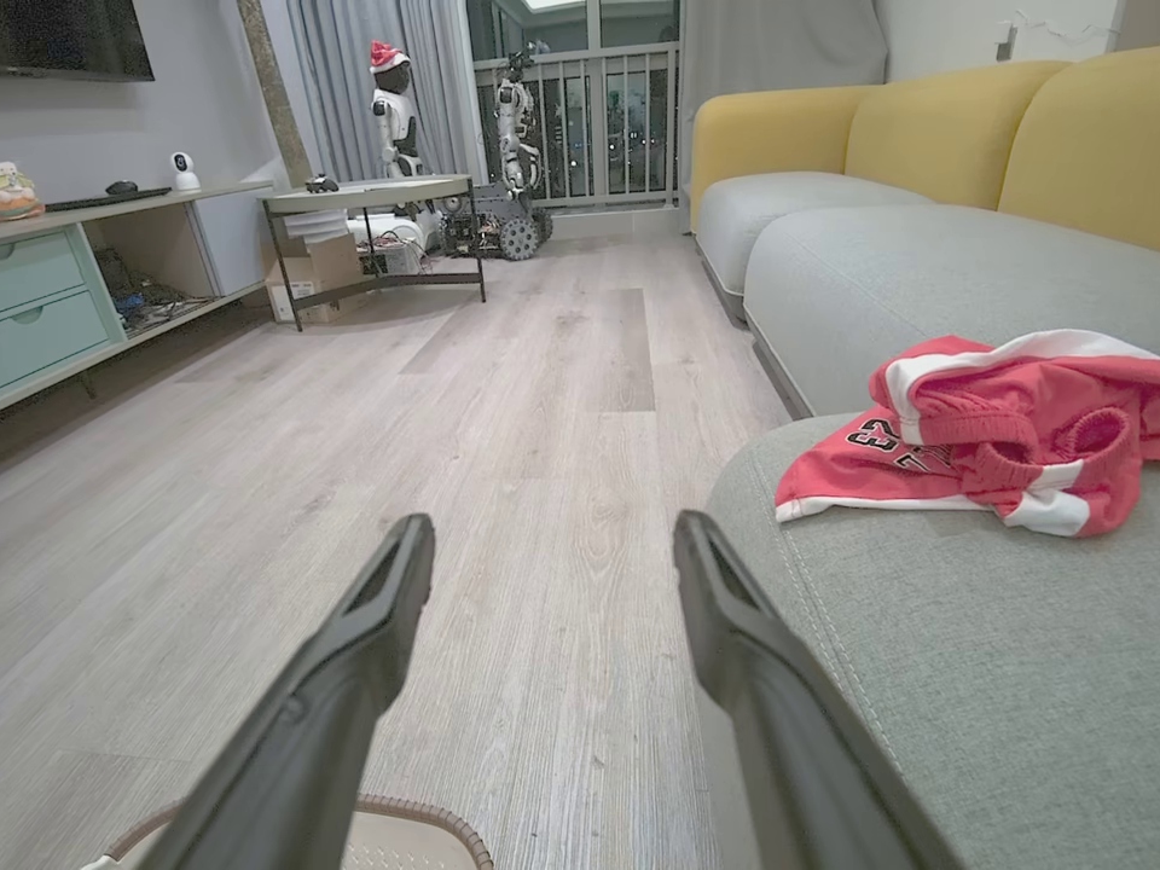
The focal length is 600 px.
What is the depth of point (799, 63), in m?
3.022
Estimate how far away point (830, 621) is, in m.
0.329
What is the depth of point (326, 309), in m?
2.366
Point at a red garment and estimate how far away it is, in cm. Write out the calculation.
Location: (1014, 430)
Edges: (1001, 519), (1011, 342)
Size in pixels = sqrt((1011 - 1001)**2 + (519 - 342)**2) = 177 px
True size ~ 10.8 cm
Depth = focal length * true size / size in pixels = 600 * 10.8 / 177 = 36.6 cm
